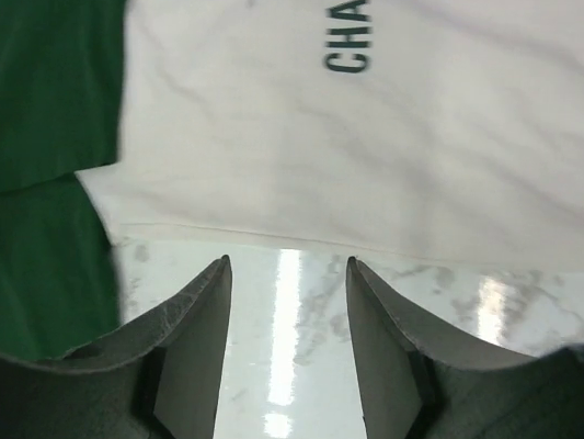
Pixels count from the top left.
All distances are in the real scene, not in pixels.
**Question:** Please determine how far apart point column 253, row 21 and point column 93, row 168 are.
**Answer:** 6.8 inches

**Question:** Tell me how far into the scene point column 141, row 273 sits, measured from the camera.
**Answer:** 12.9 inches

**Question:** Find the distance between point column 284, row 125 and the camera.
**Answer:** 11.7 inches

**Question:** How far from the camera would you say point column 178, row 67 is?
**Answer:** 12.9 inches

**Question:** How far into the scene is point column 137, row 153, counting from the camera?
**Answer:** 13.2 inches

